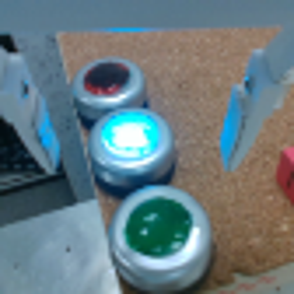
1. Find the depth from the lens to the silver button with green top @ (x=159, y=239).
Approximately 224 mm.
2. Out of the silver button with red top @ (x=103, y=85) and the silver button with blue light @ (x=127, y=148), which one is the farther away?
That's the silver button with red top.
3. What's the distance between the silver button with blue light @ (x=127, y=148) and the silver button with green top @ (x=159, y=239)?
Around 76 mm, point to point.
